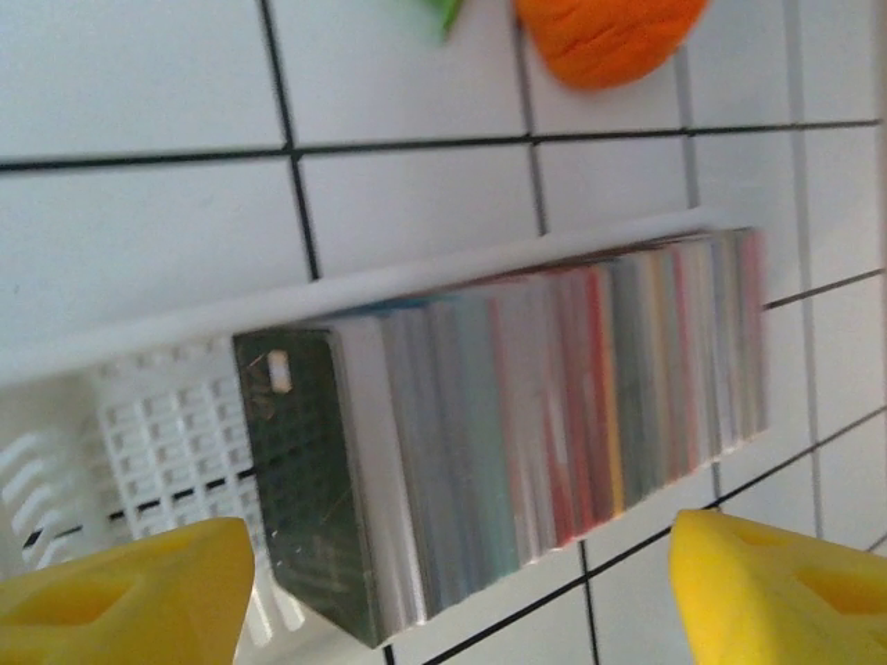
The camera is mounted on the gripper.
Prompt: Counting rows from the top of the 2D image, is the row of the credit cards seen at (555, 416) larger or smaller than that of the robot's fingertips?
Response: Smaller

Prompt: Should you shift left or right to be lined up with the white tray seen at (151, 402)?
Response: Left

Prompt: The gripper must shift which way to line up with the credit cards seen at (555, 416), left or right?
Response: Right

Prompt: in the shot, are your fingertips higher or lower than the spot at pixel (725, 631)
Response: Higher

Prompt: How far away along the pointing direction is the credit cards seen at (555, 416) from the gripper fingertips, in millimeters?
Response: 69 mm

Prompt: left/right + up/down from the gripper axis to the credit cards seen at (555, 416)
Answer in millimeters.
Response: 31 mm right and 22 mm down

